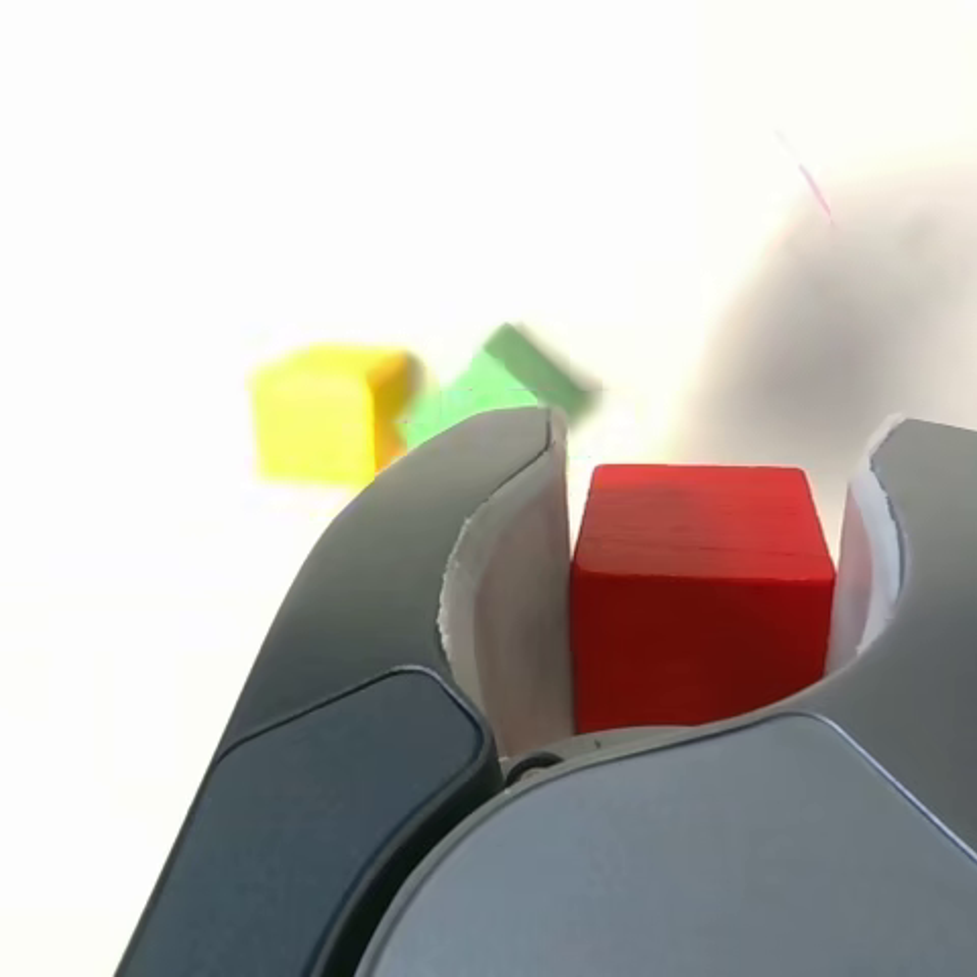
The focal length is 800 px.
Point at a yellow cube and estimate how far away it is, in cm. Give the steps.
Pixel: (328, 406)
Edge pixels: (255, 410), (395, 420)
Apparent span = sqrt((395 - 255)^2 + (420 - 410)^2) = 140 px
Physical span: about 4.3 cm
Distance = focal length * physical span / apparent span = 800 * 4.3 / 140 = 24.6 cm
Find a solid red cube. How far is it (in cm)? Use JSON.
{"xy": [676, 589], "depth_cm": 11.2}
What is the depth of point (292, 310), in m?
0.276
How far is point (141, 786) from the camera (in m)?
0.379
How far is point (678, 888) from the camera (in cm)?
5.2
